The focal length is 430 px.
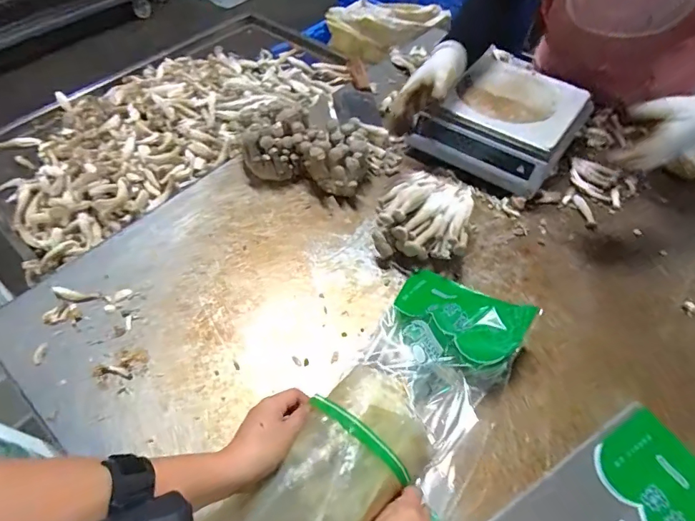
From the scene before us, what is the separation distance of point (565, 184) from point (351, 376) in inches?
22.07

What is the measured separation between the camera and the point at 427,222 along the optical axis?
0.685m

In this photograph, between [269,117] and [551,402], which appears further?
[269,117]

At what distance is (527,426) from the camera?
539mm

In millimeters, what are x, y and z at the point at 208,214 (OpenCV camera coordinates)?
(-246, -82, 768)

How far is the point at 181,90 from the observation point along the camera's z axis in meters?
1.064

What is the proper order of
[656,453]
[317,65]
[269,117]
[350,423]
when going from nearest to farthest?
[350,423] → [656,453] → [269,117] → [317,65]

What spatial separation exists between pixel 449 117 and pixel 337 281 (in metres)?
0.342

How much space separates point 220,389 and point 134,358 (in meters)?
0.132

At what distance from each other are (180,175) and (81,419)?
51.2 cm

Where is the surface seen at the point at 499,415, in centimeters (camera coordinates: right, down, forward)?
(18.9, 19.2, 53.9)

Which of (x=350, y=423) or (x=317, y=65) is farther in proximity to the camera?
(x=317, y=65)

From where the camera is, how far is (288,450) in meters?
0.457

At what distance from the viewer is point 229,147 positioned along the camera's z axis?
96.7 cm

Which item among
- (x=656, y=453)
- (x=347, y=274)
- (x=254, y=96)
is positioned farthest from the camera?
(x=254, y=96)

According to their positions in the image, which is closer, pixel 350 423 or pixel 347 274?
pixel 350 423

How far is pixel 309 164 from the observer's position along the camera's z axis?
30.30 inches

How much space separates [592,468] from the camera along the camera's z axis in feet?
1.707

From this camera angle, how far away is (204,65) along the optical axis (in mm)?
1258

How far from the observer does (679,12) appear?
0.706 metres

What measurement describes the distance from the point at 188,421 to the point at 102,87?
3.503ft

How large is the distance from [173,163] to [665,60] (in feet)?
3.169

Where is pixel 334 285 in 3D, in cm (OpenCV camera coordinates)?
(-2.0, 4.0, 68.2)
